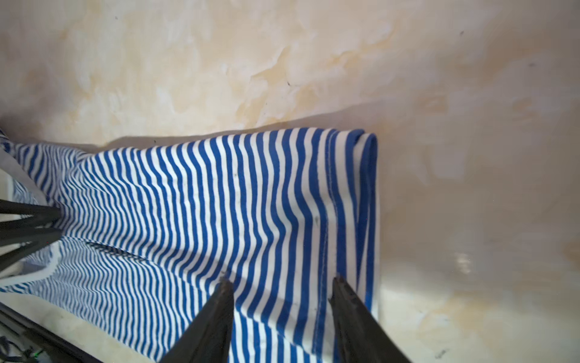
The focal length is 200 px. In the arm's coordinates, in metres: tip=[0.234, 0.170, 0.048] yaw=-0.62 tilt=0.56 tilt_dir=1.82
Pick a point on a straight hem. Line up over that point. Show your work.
Straight hem: pixel (365, 188)
Going straight down, the gripper lands at: (297, 264)
Gap right in the image ~ 0.034 m
Gap up in the image ~ 0.043 m
Image right, in the arm's axes = (cos(yaw), sin(yaw)) = (cos(-0.62), sin(-0.62)) = (0.814, -0.581)
Image up, in the arm's axes = (-sin(yaw), cos(yaw)) = (0.581, 0.814)
Move = gap right * image right + gap up * image up = 0.034 * (0.814, -0.581) + 0.043 * (0.581, 0.814) = (0.053, 0.015) m
Target = tip + move = (0.234, 0.170) + (0.053, 0.015) = (0.287, 0.185) m
Length of the move = sqrt(0.053**2 + 0.015**2) = 0.055 m
Lined up to begin with (within 0.02 m)? 0.055 >= 0.02, so no
